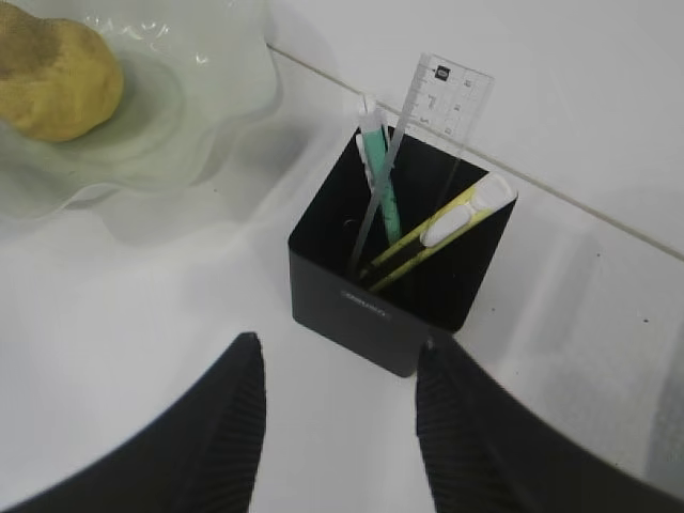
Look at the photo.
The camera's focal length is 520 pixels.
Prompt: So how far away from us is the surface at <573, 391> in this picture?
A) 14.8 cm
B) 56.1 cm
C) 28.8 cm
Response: C

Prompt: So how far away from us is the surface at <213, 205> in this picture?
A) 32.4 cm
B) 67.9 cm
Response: A

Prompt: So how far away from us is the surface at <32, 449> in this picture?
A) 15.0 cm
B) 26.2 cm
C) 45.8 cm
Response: B

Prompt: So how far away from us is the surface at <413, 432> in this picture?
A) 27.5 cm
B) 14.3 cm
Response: A

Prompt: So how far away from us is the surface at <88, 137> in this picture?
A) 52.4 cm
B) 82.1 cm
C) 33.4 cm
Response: C

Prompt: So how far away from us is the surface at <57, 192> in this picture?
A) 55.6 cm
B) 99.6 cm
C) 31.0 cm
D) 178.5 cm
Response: C

